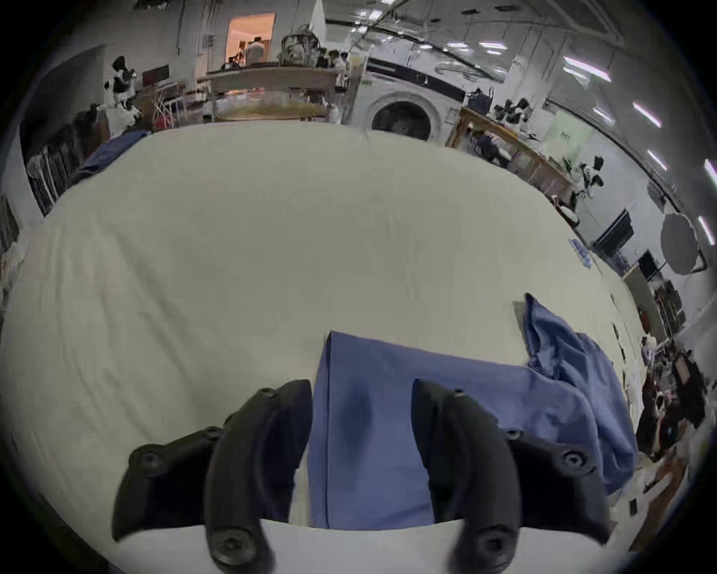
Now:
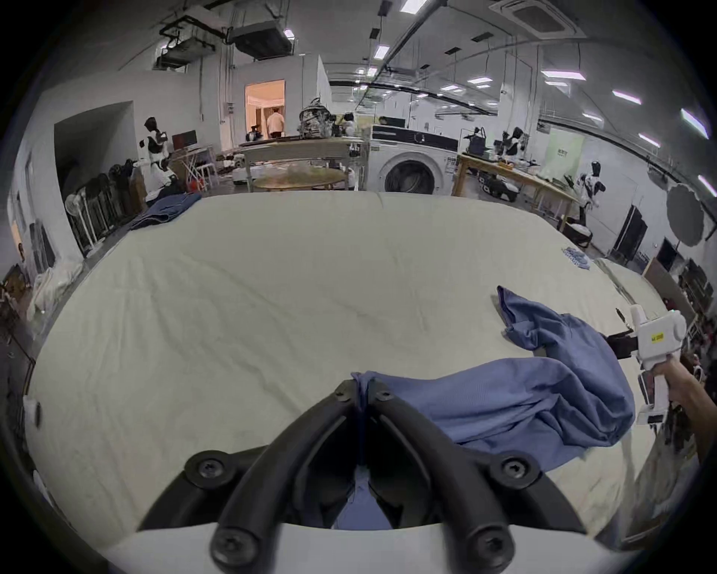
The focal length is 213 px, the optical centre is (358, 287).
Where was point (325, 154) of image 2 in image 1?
[306, 85]
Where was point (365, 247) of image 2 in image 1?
[327, 203]
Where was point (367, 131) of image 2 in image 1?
[360, 66]
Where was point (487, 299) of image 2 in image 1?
[510, 317]
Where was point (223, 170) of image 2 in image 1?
[194, 105]
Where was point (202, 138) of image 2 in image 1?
[175, 73]
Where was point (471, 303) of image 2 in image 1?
[491, 326]
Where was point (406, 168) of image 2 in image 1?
[398, 111]
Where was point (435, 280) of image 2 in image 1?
[440, 276]
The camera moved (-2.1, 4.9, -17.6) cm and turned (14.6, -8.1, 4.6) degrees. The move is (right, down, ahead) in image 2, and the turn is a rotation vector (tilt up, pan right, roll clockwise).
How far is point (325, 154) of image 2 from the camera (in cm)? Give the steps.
Match in image 1: (306, 85)
Lens distortion: too large to triangulate
Estimated depth ≈ 122.3 cm
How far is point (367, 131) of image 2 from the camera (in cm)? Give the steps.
Match in image 1: (360, 66)
Lens distortion: too large to triangulate
Estimated depth ≈ 109.4 cm
